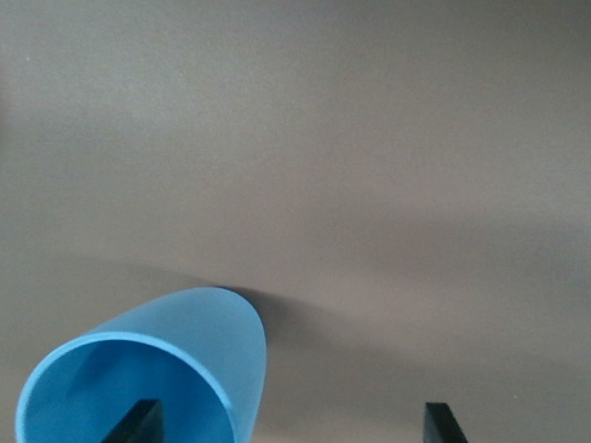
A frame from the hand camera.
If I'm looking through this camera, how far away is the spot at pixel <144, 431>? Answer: Roughly 0.137 m.
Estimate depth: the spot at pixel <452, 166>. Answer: I'd estimate 0.235 m.
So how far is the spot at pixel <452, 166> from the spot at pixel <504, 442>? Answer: roughly 0.159 m
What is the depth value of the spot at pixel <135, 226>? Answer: About 0.259 m from the camera.
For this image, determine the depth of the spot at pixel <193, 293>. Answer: The depth is 0.235 m.
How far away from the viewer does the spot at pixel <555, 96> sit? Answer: Close to 0.224 m.
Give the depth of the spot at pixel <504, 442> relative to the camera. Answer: Looks like 0.250 m.
